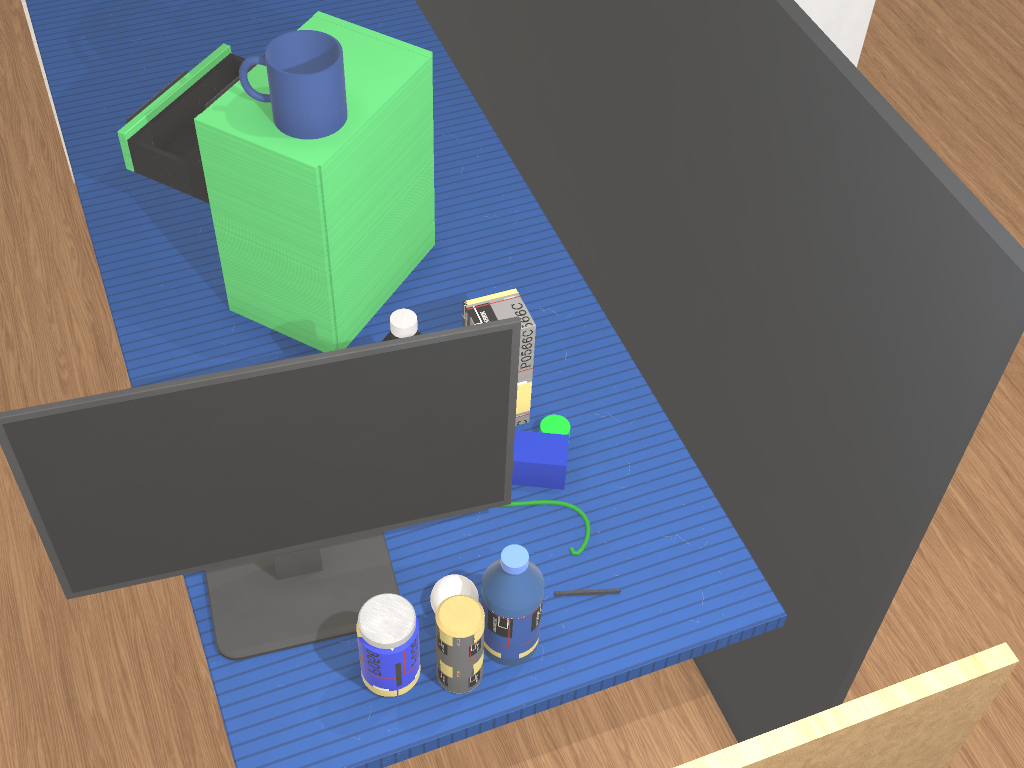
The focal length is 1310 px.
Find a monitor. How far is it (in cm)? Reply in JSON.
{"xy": [272, 477], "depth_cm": 139.8}
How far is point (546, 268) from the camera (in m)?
1.942
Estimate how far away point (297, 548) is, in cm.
151.0
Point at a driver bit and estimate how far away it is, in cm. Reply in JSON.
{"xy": [587, 592], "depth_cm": 157.2}
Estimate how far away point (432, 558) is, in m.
1.604
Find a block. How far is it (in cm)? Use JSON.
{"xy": [540, 459], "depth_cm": 164.6}
